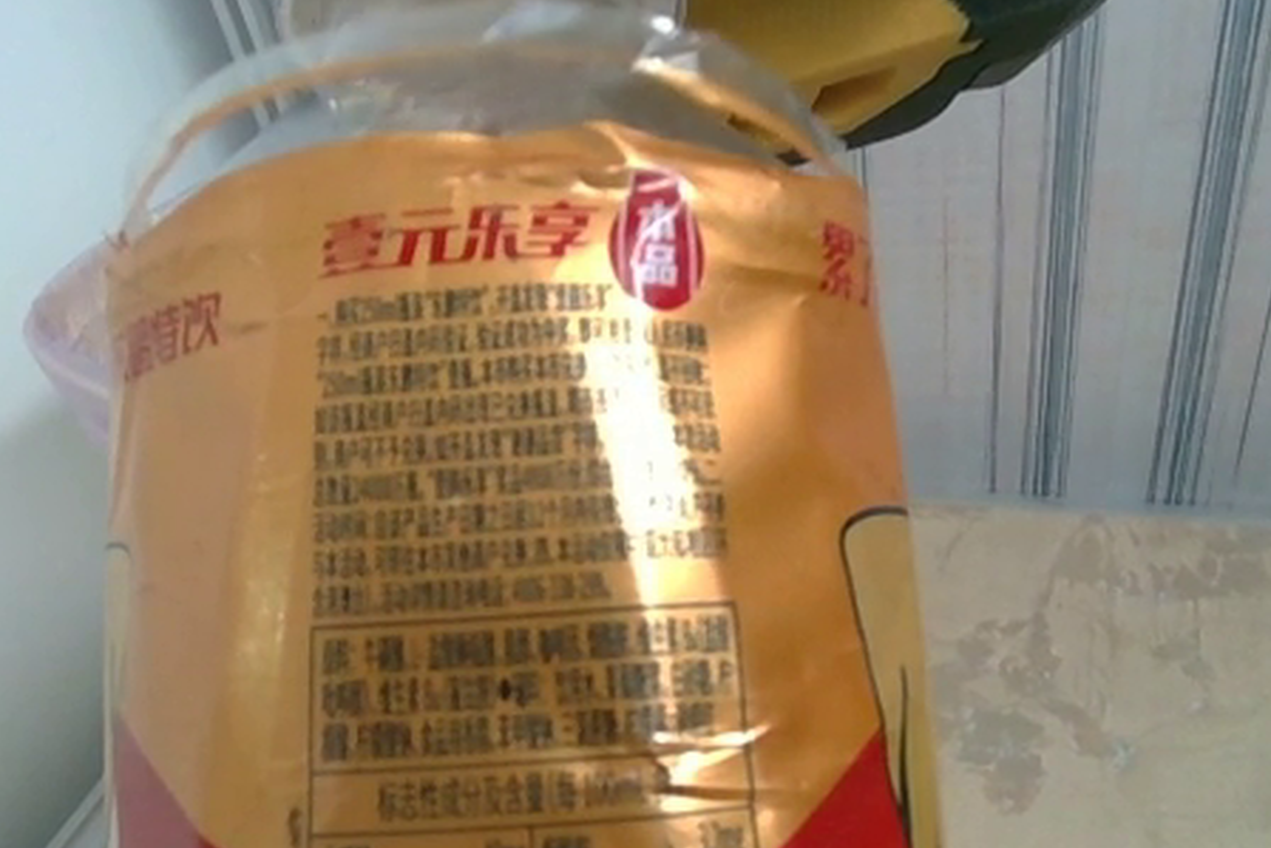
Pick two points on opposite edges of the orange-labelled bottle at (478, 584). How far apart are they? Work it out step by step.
Actual size ≈ 4.9 cm
Opposite edges: (112, 586), (912, 583)
Size in the image = √((912 - 112)² + (586 - 583)²) = 800 px
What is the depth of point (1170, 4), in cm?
52.2
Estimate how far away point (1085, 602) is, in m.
0.593
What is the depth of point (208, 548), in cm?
6.3
